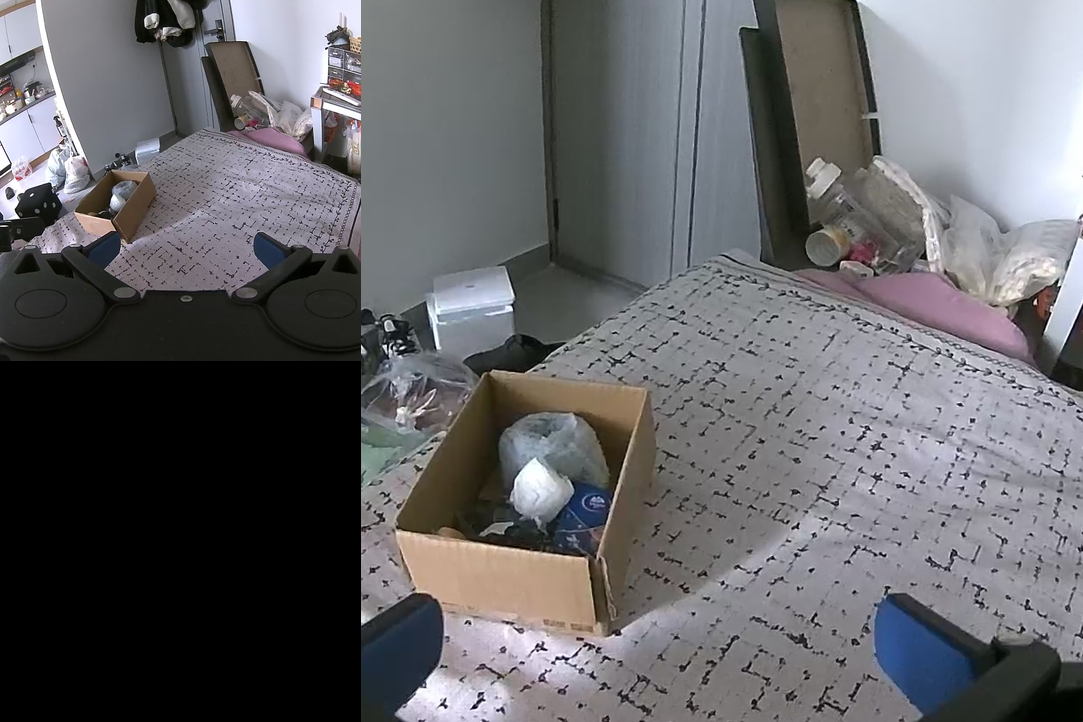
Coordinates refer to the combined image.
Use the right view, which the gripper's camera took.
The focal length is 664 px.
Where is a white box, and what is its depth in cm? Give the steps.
Position in the image: (473, 307)
Opposite edges: (429, 322), (513, 306)
Apparent size = √((513 − 429)² + (322 − 306)²) = 86 px
Real size ≈ 20.2 cm
Distance = focal length × real size ÷ apparent size = 664 × 20.2 ÷ 86 = 156.0 cm
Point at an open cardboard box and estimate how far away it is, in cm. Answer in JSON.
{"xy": [500, 560], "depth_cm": 43.2}
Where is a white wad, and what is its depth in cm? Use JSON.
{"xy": [540, 491], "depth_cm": 51.3}
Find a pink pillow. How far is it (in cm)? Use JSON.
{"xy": [935, 303], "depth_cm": 87.5}
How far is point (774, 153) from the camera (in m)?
0.956
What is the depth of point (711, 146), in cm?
143.6
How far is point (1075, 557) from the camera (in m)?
0.525
